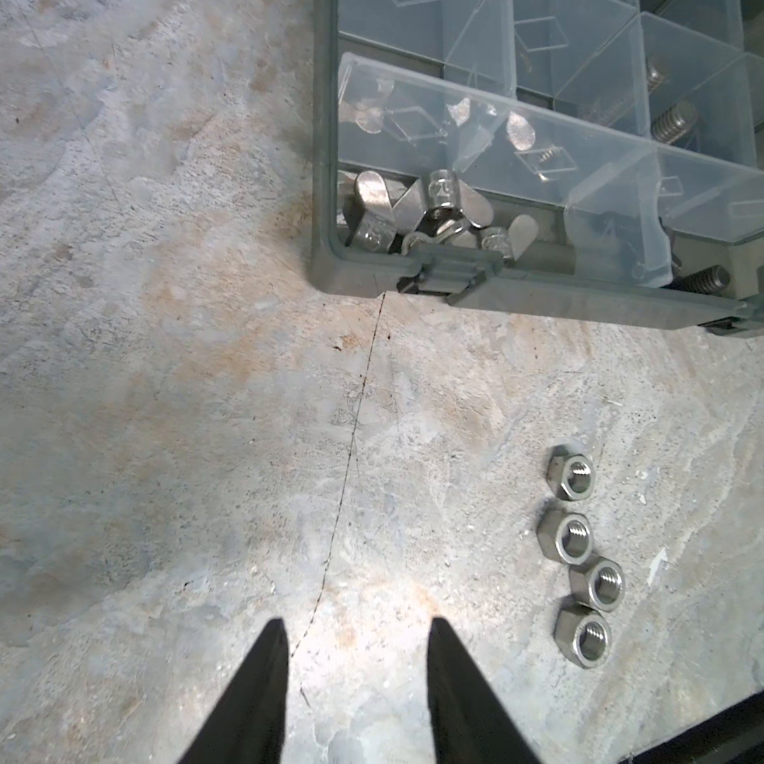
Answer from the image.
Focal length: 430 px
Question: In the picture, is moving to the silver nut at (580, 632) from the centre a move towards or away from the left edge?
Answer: Away from

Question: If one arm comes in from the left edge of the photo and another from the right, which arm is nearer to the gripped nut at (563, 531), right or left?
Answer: Right

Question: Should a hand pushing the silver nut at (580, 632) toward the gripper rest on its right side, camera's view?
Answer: Yes

